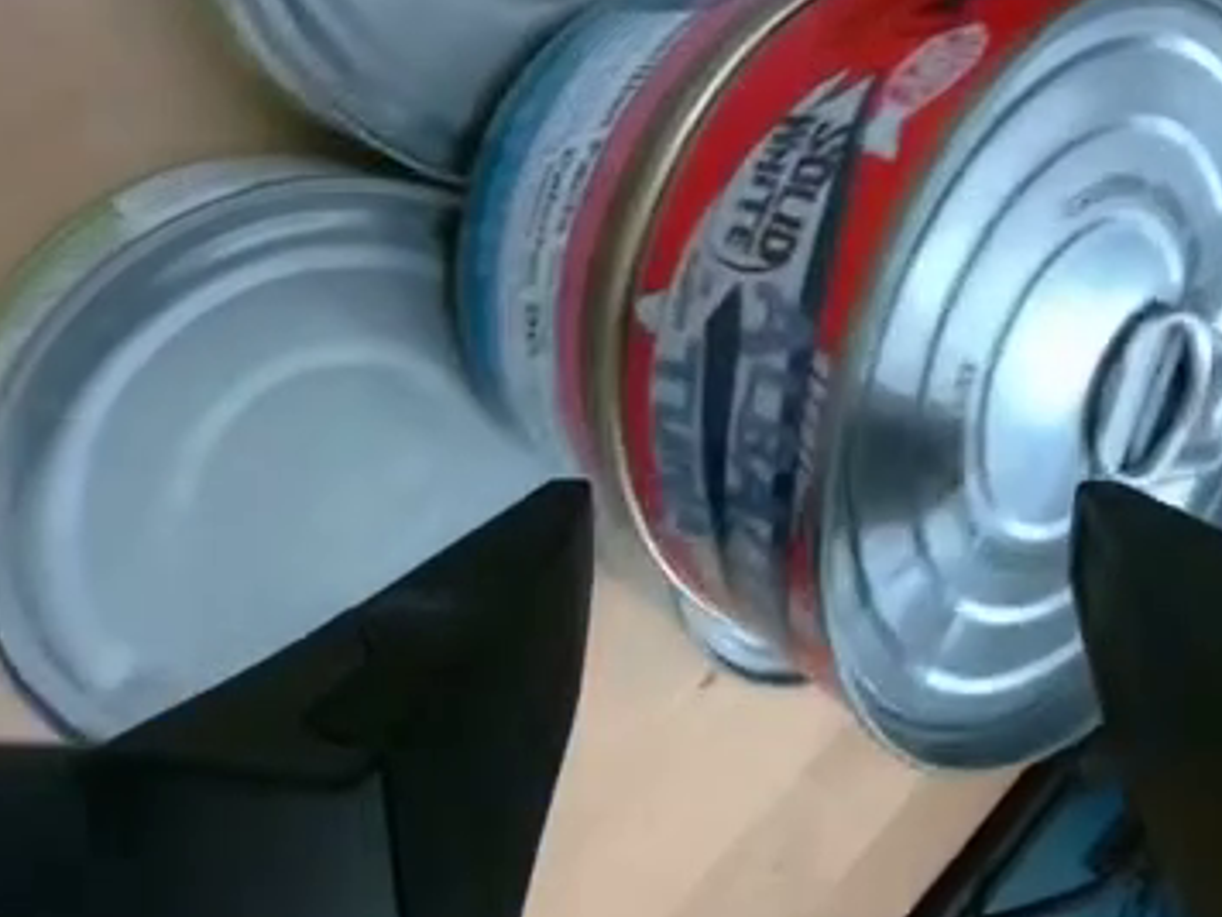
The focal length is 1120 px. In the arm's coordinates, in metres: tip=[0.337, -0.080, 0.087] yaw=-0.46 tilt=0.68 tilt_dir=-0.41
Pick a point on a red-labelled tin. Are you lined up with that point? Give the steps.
Red-labelled tin: at (969, 324)
Spot straight below the gripper: (801, 525)
Offset right in the picture ~ 0.015 m
Offset up in the picture ~ 0.020 m
Picture right, in the arm's axes = (cos(yaw), sin(yaw)) = (cos(-0.46), sin(-0.46)) = (0.896, -0.444)
Picture up, in the arm's axes = (-sin(yaw), cos(yaw)) = (0.444, 0.896)
Move = offset right * picture right + offset up * picture up = 0.015 * (0.896, -0.444) + 0.020 * (0.444, 0.896) = (0.022, 0.011) m
Goal = tip + move = (0.337, -0.080) + (0.022, 0.011) = (0.359, -0.069) m
Length of the move = sqrt(0.022**2 + 0.011**2) = 0.025 m
Lined up (within 0.02 m)? 0.025 >= 0.02, so no
